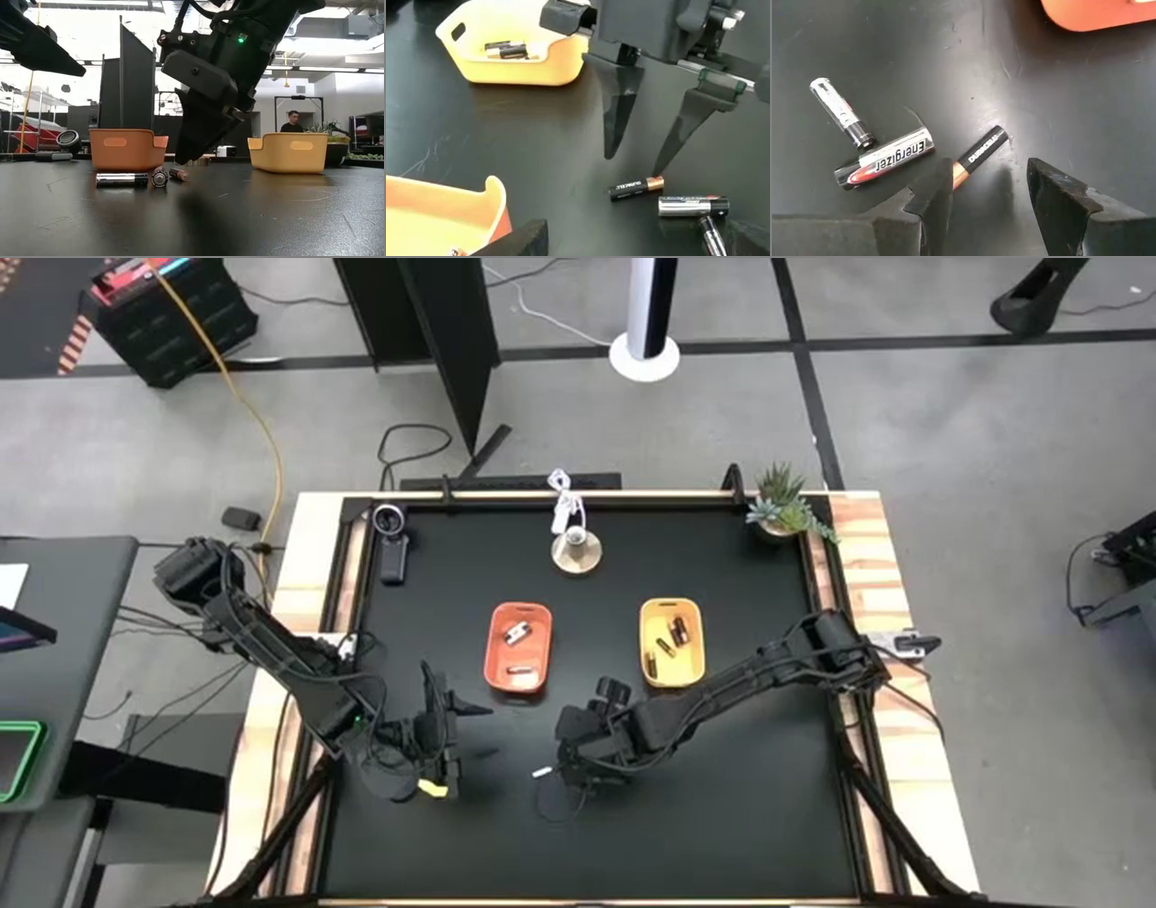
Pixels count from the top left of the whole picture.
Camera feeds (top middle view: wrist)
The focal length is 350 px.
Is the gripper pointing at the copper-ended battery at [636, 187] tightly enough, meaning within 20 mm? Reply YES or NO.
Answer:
NO
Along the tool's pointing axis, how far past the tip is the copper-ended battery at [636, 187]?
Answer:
0.164 m
